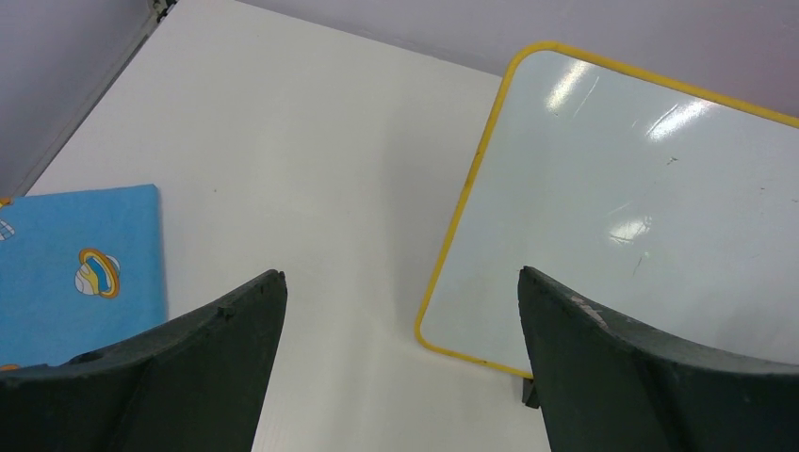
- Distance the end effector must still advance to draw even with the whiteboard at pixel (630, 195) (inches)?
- about 4.2in
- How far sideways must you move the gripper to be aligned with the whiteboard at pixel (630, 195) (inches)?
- right 6.0in
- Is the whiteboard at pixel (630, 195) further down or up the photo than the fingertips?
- up
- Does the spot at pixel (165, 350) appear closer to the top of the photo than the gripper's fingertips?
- no
